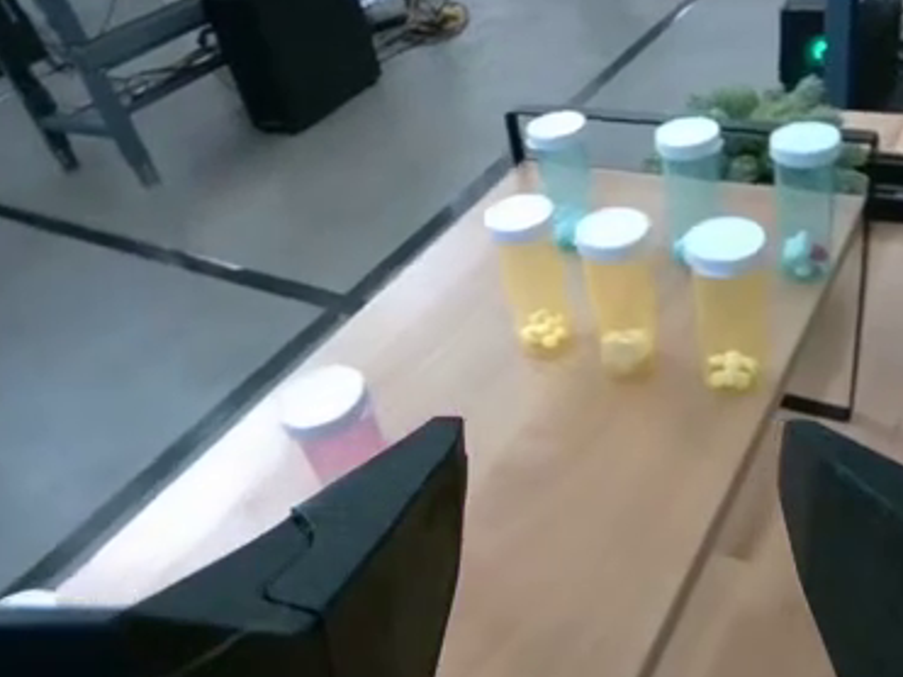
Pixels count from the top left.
Suppose the pink bottle at 327,403 is to be moved into the white cap at 721,242's column of the photo. Is the needed shift toward the left? no
Listing the white cap at 721,242 and the pink bottle at 327,403 by position from left to right, someone accidentally reversed the order. Which ended up last, the white cap at 721,242 or the pink bottle at 327,403? the pink bottle
Suppose you tipped the photo onto its side so its top edge faced right. Which of the white cap at 721,242 or the pink bottle at 327,403 would sit nearer the left edge? the pink bottle
A caption banner slides in from one edge of the photo. From which edge, top or bottom, must it come to cover the white cap at 721,242 before the pink bottle at 327,403? top
